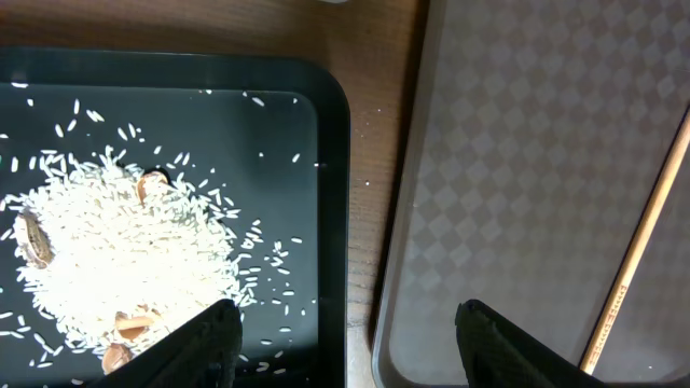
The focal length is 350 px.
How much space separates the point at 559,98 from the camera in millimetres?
214

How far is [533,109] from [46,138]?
0.262 metres

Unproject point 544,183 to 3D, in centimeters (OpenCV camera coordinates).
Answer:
(12.6, -0.7, 22.3)

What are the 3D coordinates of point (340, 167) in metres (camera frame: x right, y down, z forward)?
(-0.004, -0.013, 0.173)

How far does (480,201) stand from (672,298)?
0.603ft

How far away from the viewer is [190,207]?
0.599ft

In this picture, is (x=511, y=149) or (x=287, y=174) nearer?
(x=287, y=174)

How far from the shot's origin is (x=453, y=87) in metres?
0.200

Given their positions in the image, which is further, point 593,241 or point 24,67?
point 593,241

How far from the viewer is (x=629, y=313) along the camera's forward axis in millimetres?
256

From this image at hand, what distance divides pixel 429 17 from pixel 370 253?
13.8 cm

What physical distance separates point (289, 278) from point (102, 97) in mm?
132

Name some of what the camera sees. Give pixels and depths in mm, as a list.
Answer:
- black tray [323,216]: 196 mm

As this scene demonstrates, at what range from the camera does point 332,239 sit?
0.628 ft

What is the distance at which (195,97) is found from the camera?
0.175 metres

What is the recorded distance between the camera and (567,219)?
23.1cm

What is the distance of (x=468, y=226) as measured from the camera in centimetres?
21.8

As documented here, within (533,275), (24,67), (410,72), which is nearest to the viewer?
(24,67)
